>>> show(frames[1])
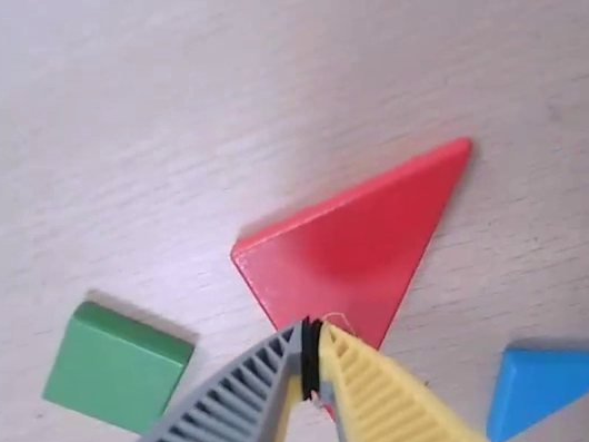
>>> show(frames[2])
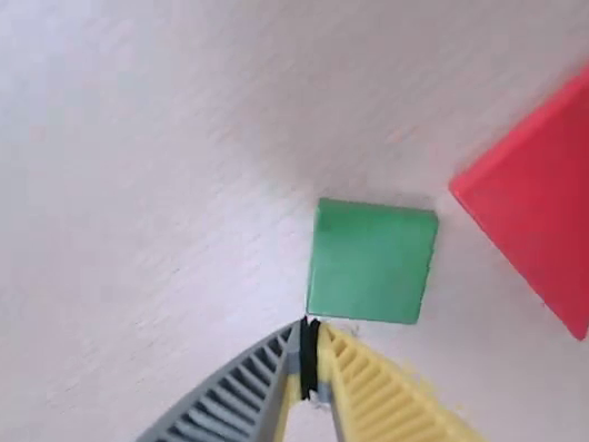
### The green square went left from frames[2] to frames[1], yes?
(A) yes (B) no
A

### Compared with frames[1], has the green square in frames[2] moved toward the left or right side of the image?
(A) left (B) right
B

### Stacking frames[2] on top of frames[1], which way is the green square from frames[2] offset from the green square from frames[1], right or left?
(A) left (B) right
B

